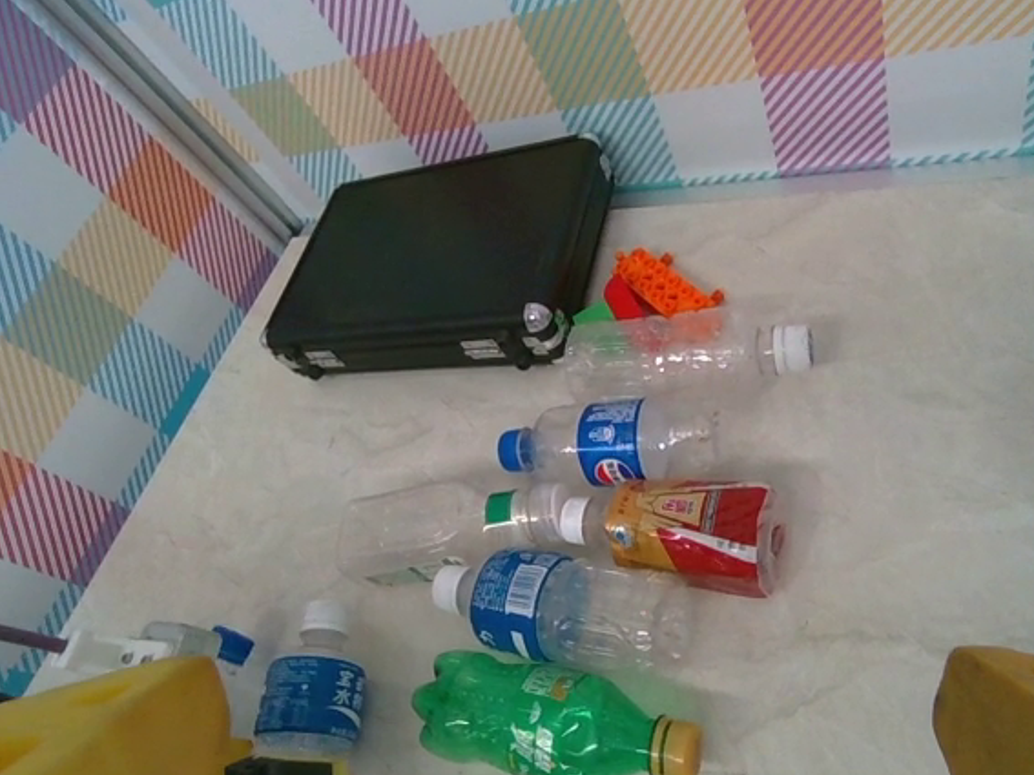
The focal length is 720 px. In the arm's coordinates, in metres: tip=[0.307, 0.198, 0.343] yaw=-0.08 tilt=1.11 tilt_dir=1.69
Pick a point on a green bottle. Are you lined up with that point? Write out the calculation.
Green bottle: at (549, 723)
Spot straight below the gripper: below the image
Gap right in the image ≈ -0.122 m
Gap up in the image ≈ 0.060 m
Image right, in the arm's axes = (cos(yaw), sin(yaw)) = (cos(-0.08), sin(-0.08)) = (0.997, -0.080)
Image up, in the arm's axes = (-sin(yaw), cos(yaw)) = (0.080, 0.997)
Move = gap right × image right + gap up × image up = -0.122 × (0.997, -0.080) + 0.060 × (0.080, 0.997) = (-0.117, 0.070) m
Goal = tip + move = (0.307, 0.198) + (-0.117, 0.070) = (0.190, 0.268) m
Length of the move = √((-0.117)² + 0.070²) = 0.136 m
Lined up (within 0.02 m)? 0.136 ≥ 0.02, so no
